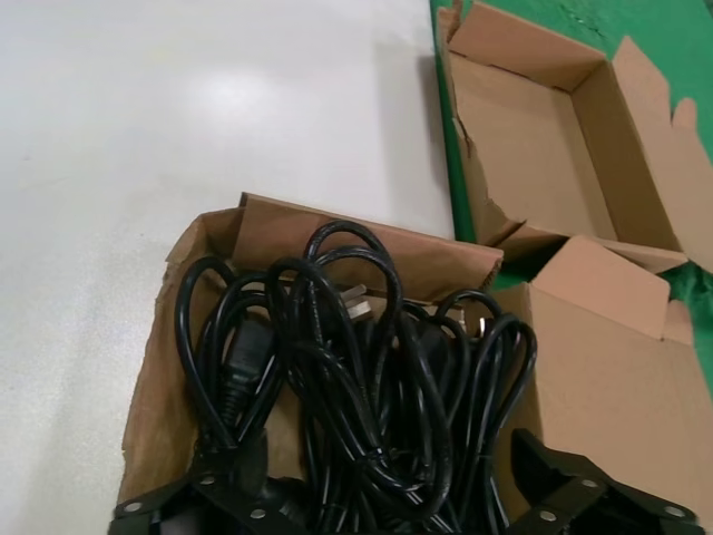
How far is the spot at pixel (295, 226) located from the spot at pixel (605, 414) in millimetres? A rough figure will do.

263 mm

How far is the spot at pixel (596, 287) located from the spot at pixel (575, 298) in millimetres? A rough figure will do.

21 mm

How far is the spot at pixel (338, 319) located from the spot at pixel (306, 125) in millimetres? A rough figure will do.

195 mm

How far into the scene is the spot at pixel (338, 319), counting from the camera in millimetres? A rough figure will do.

223 mm

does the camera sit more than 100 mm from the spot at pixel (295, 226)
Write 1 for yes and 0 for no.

1

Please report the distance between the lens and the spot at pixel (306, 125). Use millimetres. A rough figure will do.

352 mm

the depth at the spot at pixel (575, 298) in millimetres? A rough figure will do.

335 mm

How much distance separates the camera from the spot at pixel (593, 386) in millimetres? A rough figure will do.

322 mm

